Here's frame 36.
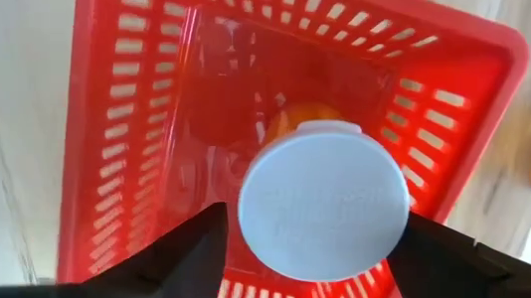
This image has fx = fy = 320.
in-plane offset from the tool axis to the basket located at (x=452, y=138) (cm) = 4 to the right / 3 up
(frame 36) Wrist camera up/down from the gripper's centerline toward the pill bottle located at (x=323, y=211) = up
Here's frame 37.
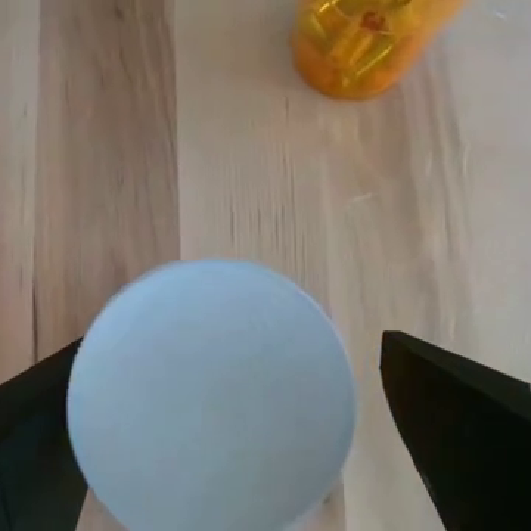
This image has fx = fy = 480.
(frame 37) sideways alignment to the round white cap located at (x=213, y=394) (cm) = 1 to the left
